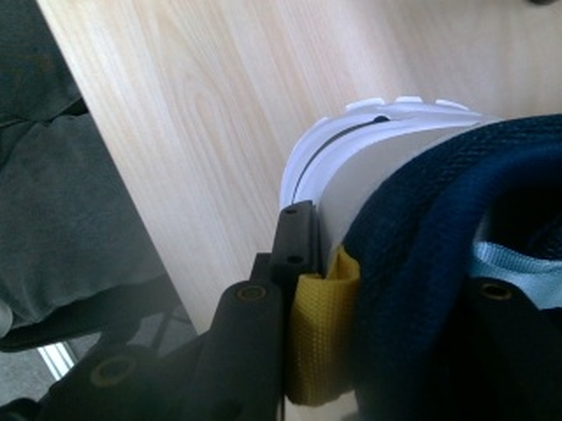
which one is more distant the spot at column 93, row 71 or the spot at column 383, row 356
spot at column 93, row 71
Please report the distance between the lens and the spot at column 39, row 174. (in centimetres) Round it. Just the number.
36
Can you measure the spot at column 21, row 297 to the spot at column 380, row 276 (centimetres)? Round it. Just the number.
43
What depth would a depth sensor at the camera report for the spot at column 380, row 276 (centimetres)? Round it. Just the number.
7
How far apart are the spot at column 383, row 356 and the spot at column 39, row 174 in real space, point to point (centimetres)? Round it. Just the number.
38
